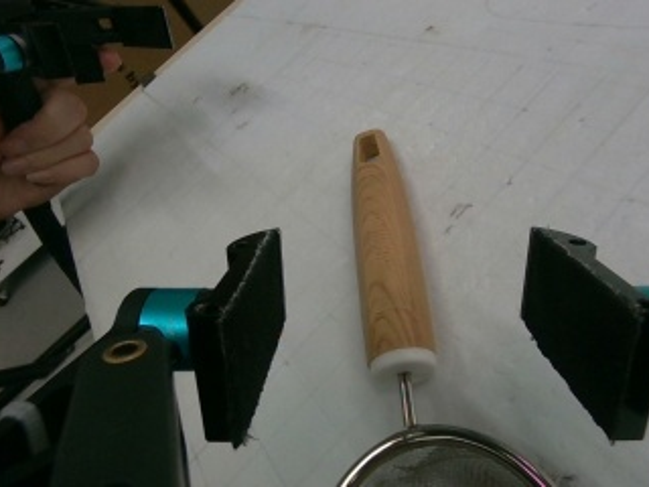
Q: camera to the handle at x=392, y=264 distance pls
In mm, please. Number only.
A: 148
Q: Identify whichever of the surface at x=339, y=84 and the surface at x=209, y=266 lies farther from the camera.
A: surface at x=339, y=84
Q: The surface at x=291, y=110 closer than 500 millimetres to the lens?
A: yes
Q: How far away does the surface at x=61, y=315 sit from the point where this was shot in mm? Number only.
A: 1549
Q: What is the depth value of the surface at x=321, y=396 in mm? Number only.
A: 153
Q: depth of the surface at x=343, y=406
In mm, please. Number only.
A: 146
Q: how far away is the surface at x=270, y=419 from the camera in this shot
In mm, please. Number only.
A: 159
